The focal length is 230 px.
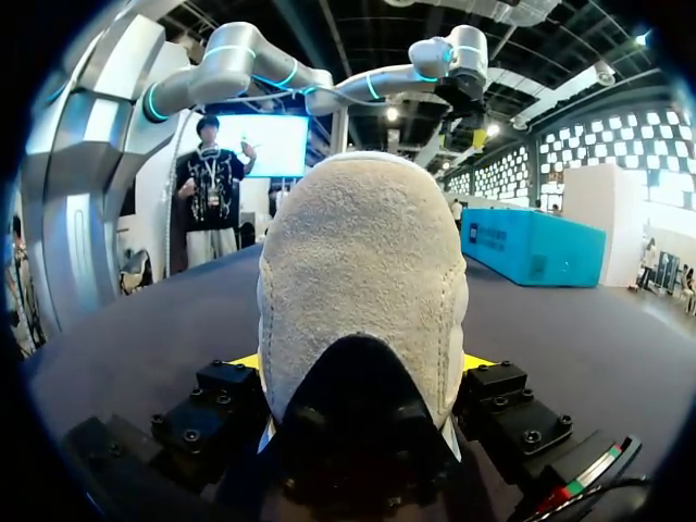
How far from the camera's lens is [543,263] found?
1.113ft

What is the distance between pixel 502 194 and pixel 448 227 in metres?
7.379

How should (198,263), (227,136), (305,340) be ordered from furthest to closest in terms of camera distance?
(227,136) > (198,263) > (305,340)

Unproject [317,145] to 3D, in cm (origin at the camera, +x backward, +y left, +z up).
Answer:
(-502.9, 114.7, 303.1)

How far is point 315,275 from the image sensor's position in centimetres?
6.5

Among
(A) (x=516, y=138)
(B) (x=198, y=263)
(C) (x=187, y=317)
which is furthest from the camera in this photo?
(A) (x=516, y=138)

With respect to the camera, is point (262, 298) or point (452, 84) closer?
point (262, 298)

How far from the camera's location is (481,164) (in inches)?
240.59

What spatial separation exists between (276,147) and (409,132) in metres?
5.581

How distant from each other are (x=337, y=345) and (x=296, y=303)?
0.018 m

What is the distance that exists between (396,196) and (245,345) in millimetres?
169

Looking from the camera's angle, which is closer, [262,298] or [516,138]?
[262,298]

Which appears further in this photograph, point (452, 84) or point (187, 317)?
point (452, 84)

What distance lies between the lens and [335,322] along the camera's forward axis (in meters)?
0.062

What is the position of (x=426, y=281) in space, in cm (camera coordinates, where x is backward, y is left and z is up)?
(-6.6, -1.9, -0.4)

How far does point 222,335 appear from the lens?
0.565 ft

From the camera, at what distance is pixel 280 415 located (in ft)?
0.203

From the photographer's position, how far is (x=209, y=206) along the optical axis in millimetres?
1435

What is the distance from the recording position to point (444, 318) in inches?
2.61

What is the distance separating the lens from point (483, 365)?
0.079 meters

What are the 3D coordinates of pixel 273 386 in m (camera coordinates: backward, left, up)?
(-0.063, 0.029, -0.039)

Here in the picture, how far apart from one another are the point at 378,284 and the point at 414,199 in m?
0.029
